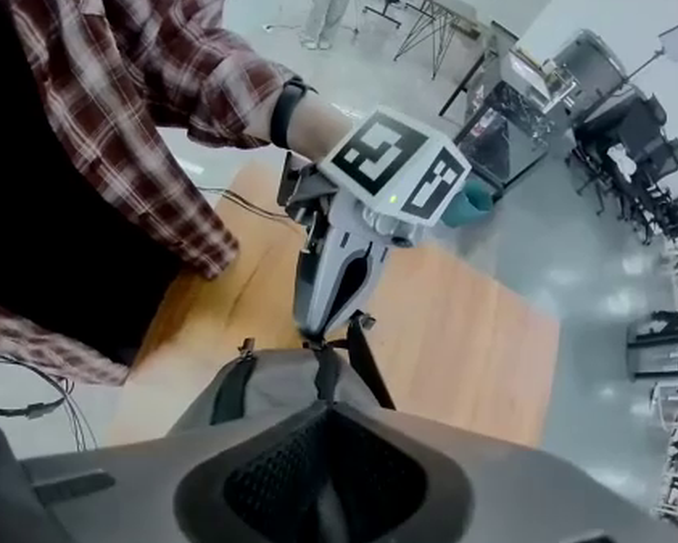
1. Give the depth of pixel (448, 87) relative to the camera. Tell me briefly.
Somewhere near 2.115 meters.
2. Give the depth of pixel (314, 237) relative to the camera. Tell me briefly.
Somewhere near 0.211 meters.
3. Give the depth of pixel (445, 345) relative to the camera. Tell me briefly.
Somewhere near 0.505 meters.
